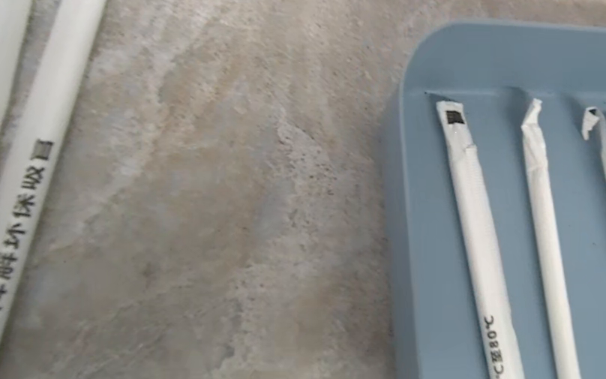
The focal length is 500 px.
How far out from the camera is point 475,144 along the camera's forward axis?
0.179 metres

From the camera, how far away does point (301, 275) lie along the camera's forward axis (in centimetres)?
17.0

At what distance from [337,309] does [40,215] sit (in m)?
0.091

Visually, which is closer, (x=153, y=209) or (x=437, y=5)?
(x=153, y=209)

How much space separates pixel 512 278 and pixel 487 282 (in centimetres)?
1.4

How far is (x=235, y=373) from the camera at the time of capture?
164 mm

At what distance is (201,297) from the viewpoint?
16.5 centimetres

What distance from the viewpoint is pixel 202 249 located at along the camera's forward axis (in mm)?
167

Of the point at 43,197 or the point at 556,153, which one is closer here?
the point at 43,197

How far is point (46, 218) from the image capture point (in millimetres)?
162

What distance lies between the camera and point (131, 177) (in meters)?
0.166

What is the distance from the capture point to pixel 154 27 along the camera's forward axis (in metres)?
0.173

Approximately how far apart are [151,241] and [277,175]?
0.135 feet

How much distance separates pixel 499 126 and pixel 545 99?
0.024 meters

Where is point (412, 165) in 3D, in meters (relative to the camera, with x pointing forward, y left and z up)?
(0.176, -0.040, 0.008)

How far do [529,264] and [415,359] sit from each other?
0.207ft

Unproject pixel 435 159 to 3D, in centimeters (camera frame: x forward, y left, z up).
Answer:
(17.7, -4.8, 1.0)

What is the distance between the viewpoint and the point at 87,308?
0.161m

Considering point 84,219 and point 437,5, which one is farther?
point 437,5

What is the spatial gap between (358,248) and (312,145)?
3.6 cm

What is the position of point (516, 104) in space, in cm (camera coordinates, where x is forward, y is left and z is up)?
(18.4, -8.3, 3.1)
